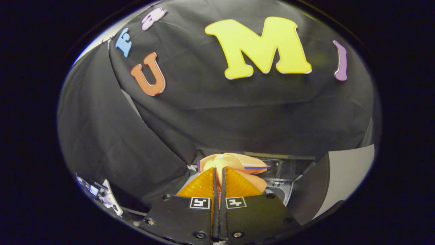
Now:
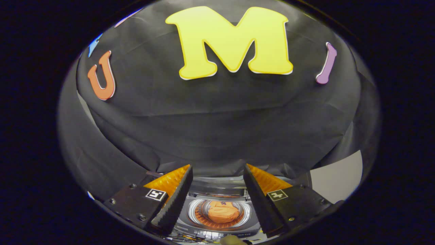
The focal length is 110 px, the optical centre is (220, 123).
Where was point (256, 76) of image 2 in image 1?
[283, 76]
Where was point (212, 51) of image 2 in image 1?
[247, 56]
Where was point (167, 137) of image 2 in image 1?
[210, 128]
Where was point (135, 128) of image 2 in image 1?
[179, 120]
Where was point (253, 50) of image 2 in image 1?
[278, 55]
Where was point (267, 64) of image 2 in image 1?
[291, 65]
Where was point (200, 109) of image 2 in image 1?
[241, 103]
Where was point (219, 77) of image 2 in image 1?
[254, 76]
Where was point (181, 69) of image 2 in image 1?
[226, 71]
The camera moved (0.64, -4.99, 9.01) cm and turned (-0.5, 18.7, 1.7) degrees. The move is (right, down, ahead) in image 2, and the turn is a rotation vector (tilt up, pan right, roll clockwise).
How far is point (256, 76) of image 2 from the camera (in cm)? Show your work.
Match in image 1: (283, 76)
Lens distortion: too large to triangulate
Depth ≈ 31.0 cm
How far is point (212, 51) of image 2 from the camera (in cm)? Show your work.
Match in image 1: (247, 56)
Lens distortion: too large to triangulate
Depth ≈ 24.7 cm
